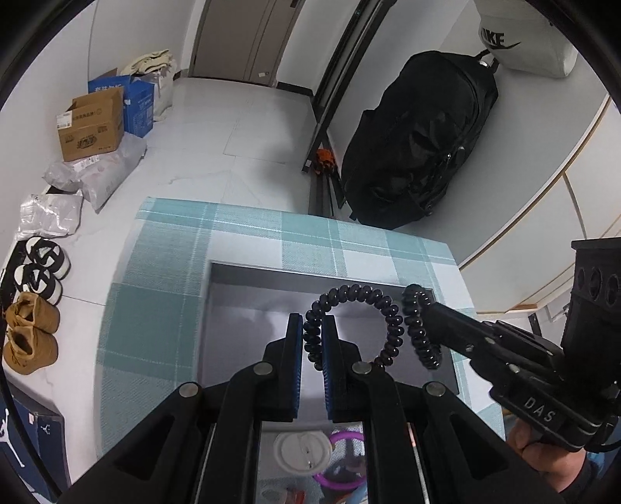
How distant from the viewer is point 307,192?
1.000 meters

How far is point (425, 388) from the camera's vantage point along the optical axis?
0.211 feet

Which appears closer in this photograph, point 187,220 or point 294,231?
point 187,220

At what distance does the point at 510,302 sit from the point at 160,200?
46.87 inches

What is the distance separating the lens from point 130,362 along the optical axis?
12.9cm

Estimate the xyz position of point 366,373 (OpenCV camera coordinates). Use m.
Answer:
(0.019, 0.037, 0.073)

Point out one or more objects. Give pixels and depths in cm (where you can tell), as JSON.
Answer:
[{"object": "grey box", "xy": [248, 310], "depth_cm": 18.9}, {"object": "black spiral band", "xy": [351, 310]}]

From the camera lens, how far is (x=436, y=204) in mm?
444

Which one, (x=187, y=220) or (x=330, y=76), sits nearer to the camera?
(x=187, y=220)

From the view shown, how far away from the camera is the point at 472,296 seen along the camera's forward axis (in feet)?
1.938

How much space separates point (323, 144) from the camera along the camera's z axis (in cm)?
120.3

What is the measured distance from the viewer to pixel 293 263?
237 mm

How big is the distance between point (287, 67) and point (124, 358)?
7.879ft

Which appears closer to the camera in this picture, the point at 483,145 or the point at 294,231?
the point at 294,231

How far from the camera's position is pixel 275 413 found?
2.53 inches

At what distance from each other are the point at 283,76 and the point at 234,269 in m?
2.358

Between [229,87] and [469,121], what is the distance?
2.015 meters

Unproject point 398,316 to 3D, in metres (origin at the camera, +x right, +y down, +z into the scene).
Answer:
(0.043, 0.025, 0.110)
